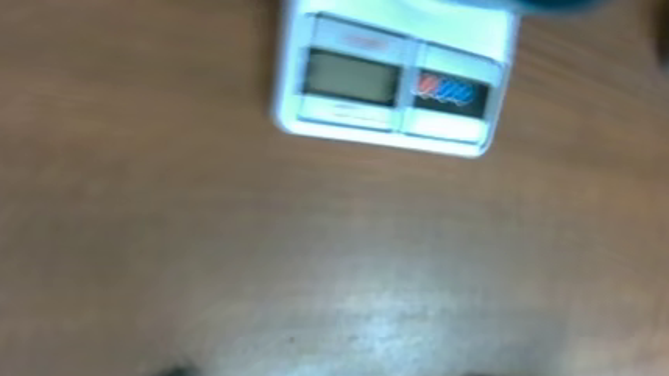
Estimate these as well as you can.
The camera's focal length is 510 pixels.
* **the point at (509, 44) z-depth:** 36.6 cm
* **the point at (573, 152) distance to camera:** 41.8 cm
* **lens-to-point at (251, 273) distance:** 28.8 cm
